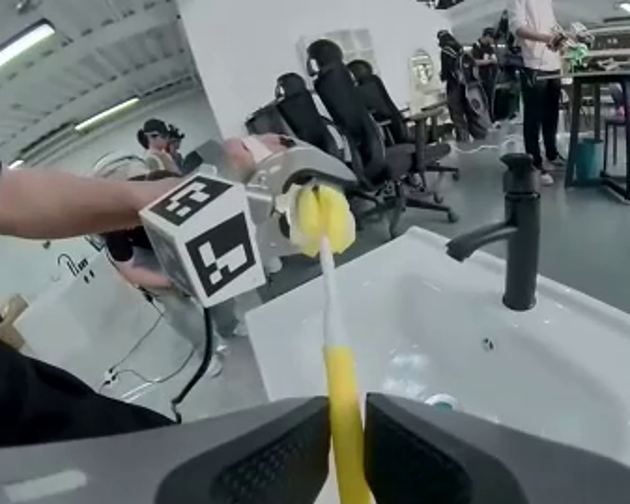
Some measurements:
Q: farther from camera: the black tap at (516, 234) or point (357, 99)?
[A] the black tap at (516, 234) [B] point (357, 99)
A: B
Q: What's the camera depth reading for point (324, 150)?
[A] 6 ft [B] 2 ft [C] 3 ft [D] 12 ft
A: A
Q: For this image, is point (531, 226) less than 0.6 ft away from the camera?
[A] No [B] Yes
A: A
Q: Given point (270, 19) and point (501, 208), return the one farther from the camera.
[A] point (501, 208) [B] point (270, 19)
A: B
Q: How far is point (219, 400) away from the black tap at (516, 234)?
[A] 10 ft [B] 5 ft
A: B
